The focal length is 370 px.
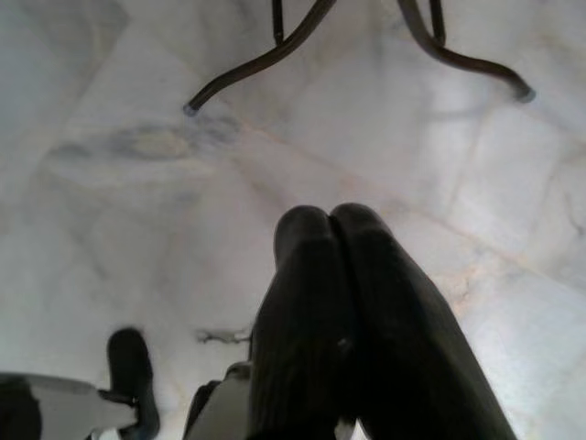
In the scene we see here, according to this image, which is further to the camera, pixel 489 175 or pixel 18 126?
pixel 18 126

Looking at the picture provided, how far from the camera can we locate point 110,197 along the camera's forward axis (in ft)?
2.285

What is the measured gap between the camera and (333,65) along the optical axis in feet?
2.314

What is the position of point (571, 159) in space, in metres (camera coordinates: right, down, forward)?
(0.495, -0.104, 0.661)

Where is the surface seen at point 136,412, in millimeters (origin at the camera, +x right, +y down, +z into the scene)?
(-233, 288, 549)

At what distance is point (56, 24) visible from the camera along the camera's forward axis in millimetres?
872

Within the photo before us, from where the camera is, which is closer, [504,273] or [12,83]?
[504,273]

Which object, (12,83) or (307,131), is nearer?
(307,131)

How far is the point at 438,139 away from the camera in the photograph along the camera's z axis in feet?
2.224

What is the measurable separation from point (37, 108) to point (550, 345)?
1112mm

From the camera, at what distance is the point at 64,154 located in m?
0.746

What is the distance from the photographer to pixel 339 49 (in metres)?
0.710

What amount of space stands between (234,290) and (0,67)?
782mm

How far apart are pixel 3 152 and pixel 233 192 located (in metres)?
0.525

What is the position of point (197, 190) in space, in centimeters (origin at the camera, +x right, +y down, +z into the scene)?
(-17.8, -5.1, 68.4)

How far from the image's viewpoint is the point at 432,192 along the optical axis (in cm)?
66.6

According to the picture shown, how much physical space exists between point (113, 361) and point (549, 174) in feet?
2.593

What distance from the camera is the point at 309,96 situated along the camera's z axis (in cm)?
69.8

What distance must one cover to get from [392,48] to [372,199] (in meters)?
0.297

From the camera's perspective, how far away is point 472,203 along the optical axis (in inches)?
25.97

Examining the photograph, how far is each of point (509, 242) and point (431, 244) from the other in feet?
0.441
